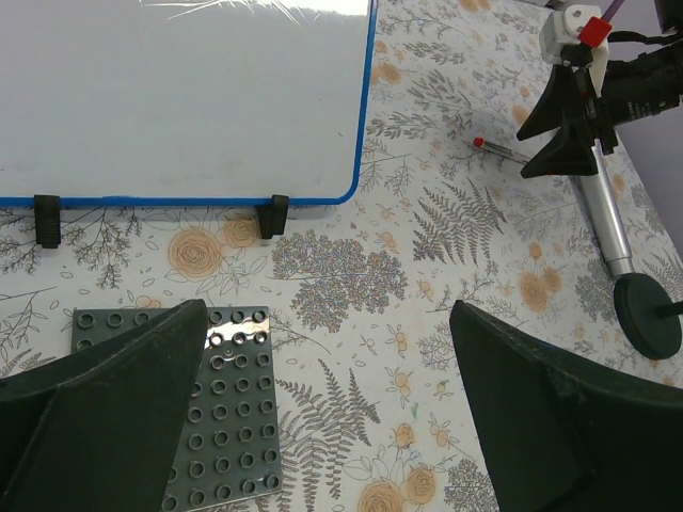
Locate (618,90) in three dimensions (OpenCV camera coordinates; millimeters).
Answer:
(274, -163, 397)

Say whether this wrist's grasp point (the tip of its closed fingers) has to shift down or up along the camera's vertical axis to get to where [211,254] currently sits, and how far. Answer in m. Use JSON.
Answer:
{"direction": "up", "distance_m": 0.022}

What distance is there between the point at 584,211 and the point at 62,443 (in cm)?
64.3

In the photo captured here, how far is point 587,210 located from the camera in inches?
22.58

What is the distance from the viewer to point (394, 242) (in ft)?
1.321

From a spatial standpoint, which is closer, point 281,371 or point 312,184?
point 281,371

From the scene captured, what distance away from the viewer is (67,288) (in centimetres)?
26.9

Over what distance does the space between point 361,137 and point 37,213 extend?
9.24 inches

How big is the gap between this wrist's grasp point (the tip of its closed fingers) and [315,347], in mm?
189

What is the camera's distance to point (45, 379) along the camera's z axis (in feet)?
0.256

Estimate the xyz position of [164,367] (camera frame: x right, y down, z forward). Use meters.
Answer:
(-0.046, 0.029, 0.113)

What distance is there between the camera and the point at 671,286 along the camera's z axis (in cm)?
60.9

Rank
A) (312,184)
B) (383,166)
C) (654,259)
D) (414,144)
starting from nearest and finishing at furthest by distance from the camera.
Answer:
(312,184) < (383,166) < (414,144) < (654,259)

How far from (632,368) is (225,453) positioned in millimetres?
492

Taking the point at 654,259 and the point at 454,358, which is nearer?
the point at 454,358

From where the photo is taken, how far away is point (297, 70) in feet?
1.001

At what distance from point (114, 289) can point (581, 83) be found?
1.452 feet

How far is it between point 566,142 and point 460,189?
114mm

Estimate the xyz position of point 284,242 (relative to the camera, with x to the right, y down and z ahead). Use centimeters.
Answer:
(-4.1, -1.4, 35.0)

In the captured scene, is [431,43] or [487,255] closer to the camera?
[487,255]

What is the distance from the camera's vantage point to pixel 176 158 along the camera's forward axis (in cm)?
28.5

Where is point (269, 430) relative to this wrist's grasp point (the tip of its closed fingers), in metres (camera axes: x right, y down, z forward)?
(-0.042, 0.099, 0.136)

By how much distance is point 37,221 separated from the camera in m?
0.249

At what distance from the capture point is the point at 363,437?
0.324 meters

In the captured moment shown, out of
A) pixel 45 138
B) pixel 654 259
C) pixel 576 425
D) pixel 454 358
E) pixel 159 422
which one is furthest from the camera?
pixel 654 259

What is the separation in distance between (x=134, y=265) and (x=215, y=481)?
154mm

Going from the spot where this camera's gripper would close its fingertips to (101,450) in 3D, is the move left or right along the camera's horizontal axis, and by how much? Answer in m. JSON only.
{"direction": "left", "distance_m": 0.045}
